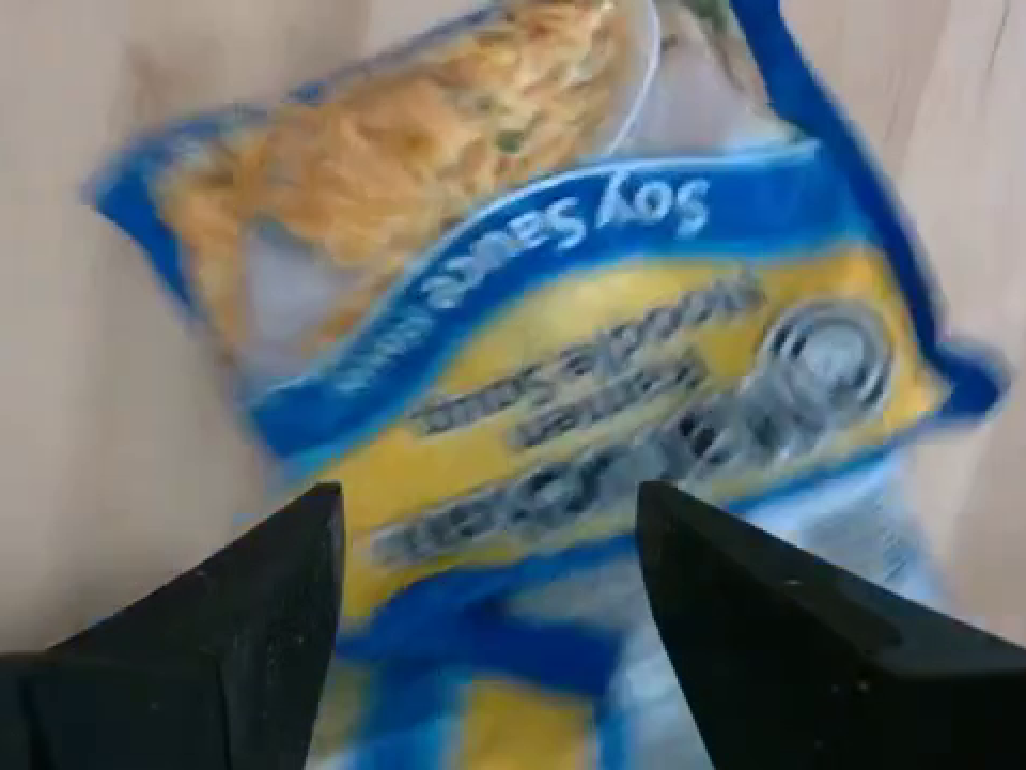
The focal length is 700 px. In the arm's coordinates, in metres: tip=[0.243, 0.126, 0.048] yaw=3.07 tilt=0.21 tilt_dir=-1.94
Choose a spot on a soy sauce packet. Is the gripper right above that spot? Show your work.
Soy sauce packet: at (556, 362)
Spot straight below the gripper: (487, 480)
Gap right in the picture ≈ 0.012 m
Gap up in the picture ≈ 0.021 m
Picture right, in the arm's axes = (cos(yaw), sin(yaw)) = (cos(3.07), sin(3.07)) = (-0.997, 0.072)
Picture up, in the arm's axes = (-sin(yaw), cos(yaw)) = (-0.072, -0.997)
Move = gap right × picture right + gap up × picture up = 0.012 × (-0.997, 0.072) + 0.021 × (-0.072, -0.997) = (-0.013, -0.020) m
Target = tip + move = (0.243, 0.126) + (-0.013, -0.020) = (0.230, 0.106) m
Distance to move = √((-0.013)² + (-0.020)²) = 0.024 m
Lined up (within 0.02 m)? 0.024 ≥ 0.02, so no
